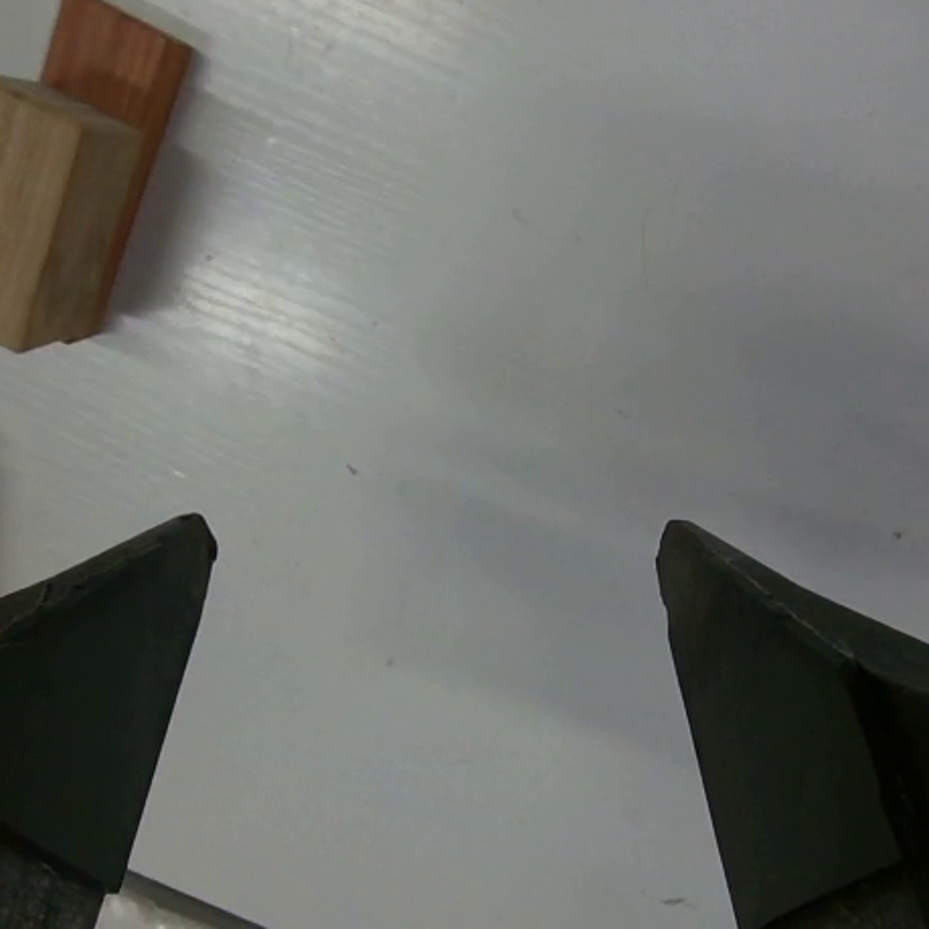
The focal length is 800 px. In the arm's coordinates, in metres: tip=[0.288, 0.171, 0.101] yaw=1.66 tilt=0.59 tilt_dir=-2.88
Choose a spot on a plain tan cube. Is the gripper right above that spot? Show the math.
Plain tan cube: at (41, 164)
Spot straight below the gripper: (480, 413)
Error right in the picture ≈ -0.097 m
Error up in the picture ≈ 0.069 m
Picture right, in the arm's axes = (cos(yaw), sin(yaw)) = (cos(1.66), sin(1.66)) = (-0.089, 0.996)
Picture up, in the arm's axes = (-sin(yaw), cos(yaw)) = (-0.996, -0.089)
Move = error right × picture right + error up × picture up = -0.097 × (-0.089, 0.996) + 0.069 × (-0.996, -0.089) = (-0.060, -0.103) m
Goal = tip + move = (0.288, 0.171) + (-0.060, -0.103) = (0.228, 0.068) m
Length of the move = √((-0.060)² + (-0.103)²) = 0.119 m
Lined up (within 0.02 m)? 0.119 ≥ 0.02, so no
